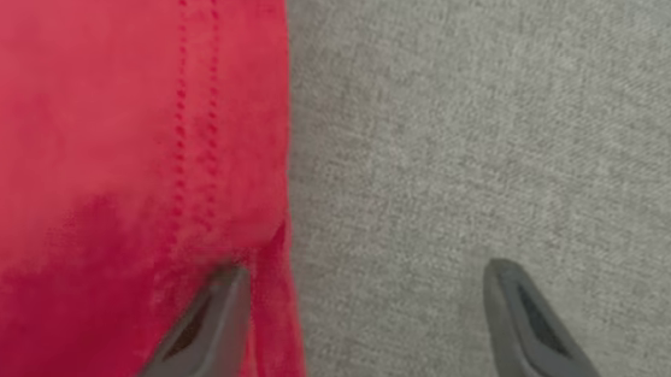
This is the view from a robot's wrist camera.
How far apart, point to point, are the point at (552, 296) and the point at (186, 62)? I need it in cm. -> 8.2 centimetres.
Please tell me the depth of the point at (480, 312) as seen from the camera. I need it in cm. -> 10.9 centimetres.
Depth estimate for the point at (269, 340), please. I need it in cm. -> 10.7 centimetres.
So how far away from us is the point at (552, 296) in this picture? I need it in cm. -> 11.1 centimetres.
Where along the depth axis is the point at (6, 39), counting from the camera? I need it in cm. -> 11.3 centimetres.
